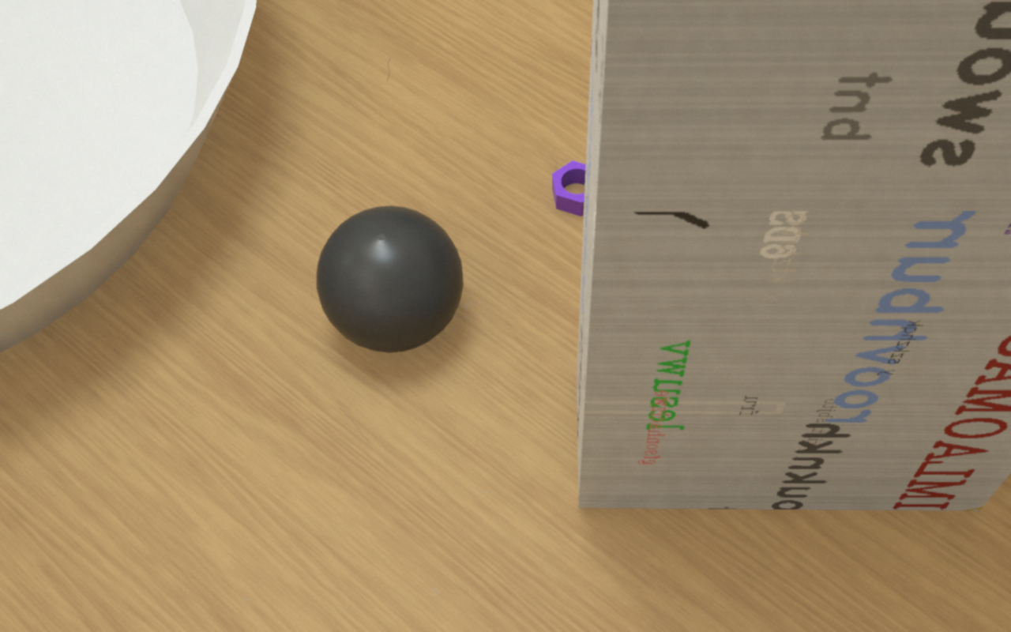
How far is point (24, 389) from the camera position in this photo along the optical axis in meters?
0.307

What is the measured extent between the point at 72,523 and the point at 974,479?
211mm

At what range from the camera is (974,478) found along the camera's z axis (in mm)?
265

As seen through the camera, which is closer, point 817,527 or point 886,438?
point 886,438

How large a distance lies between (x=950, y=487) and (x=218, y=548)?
17.1 cm

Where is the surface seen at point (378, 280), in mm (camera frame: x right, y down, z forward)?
(-30, -8, 280)

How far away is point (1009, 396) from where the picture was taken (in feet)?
0.757

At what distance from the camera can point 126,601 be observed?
0.907 feet

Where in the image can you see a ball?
[389, 279]

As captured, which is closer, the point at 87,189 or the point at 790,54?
the point at 790,54

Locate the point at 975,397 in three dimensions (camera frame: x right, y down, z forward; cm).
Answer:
(9.2, 1.6, 23.2)

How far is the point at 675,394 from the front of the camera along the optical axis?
0.233 meters

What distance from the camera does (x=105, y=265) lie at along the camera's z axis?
11.99 inches

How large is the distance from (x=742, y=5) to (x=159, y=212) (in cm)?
21.1

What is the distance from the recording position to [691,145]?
168 millimetres

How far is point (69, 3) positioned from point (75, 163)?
66 millimetres

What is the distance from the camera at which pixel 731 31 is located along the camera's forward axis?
0.149 metres

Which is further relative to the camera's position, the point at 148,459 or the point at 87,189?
the point at 87,189
